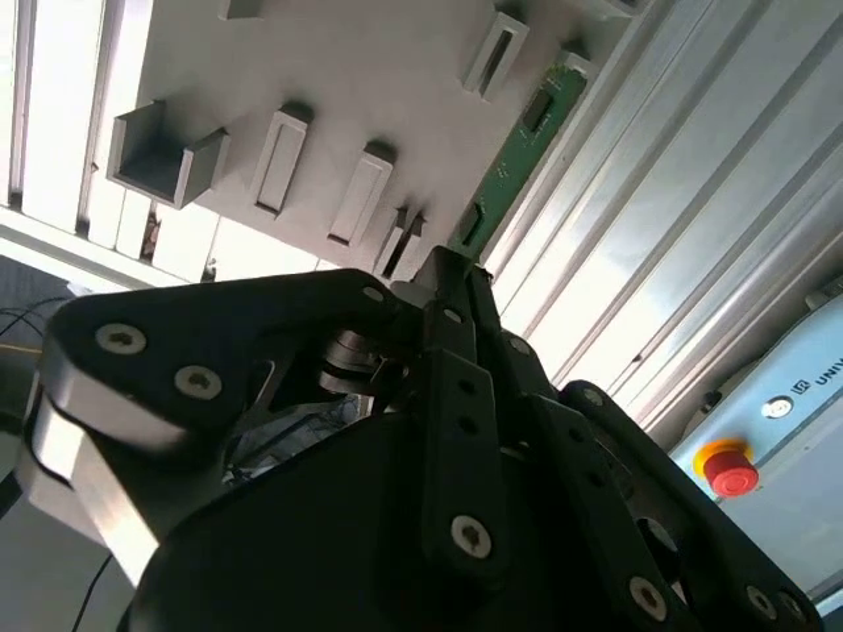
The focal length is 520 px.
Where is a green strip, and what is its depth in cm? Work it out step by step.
Location: (555, 99)
Edge pixels: (461, 253), (572, 69)
Size in the image = √((572 - 461)² + (253 - 69)²) = 215 px
True size ≈ 6.5 cm
Distance from the camera = focal length · true size / size in the image = 520 · 6.5 / 215 = 15.7 cm
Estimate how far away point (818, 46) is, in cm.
24.8
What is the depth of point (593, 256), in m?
0.311
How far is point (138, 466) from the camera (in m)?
0.070
